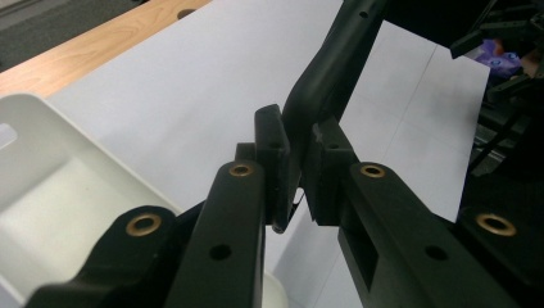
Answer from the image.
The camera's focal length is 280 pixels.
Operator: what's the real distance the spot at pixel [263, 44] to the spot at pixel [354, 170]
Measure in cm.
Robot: My estimate is 43.1 centimeters.
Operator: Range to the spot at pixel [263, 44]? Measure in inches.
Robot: Roughly 18.4 inches from the viewpoint.
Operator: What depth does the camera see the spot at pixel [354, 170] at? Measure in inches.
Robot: It's about 3.2 inches away.
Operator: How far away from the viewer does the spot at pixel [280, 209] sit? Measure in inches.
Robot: The spot at pixel [280, 209] sits about 3.7 inches away.
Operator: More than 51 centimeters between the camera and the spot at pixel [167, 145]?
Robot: No
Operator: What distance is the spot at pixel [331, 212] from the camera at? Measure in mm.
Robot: It's roughly 94 millimeters from the lens.
